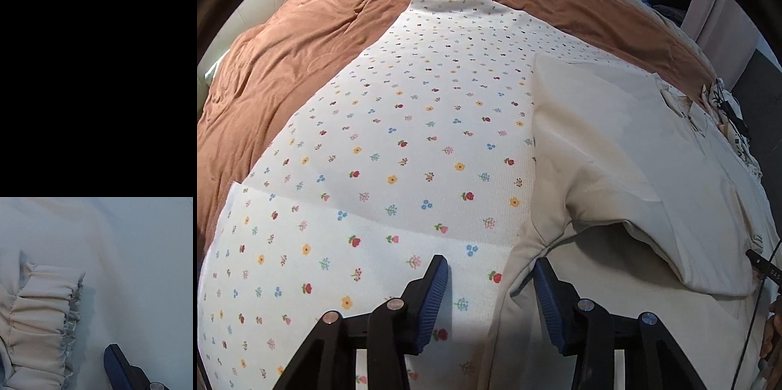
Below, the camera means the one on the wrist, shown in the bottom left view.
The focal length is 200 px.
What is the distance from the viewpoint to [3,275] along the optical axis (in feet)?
0.399

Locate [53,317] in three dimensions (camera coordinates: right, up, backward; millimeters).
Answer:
(-21, -11, -100)

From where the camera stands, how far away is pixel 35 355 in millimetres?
94

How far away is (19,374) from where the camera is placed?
8.8 centimetres

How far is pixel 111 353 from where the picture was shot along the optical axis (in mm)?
102

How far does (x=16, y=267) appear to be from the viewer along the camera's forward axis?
126 mm

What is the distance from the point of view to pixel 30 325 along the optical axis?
9.7cm

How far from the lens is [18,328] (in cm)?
9.7

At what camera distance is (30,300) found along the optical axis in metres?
0.102

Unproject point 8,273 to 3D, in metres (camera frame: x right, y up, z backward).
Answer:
(-0.054, 0.013, -0.123)

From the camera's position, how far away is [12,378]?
0.087 metres
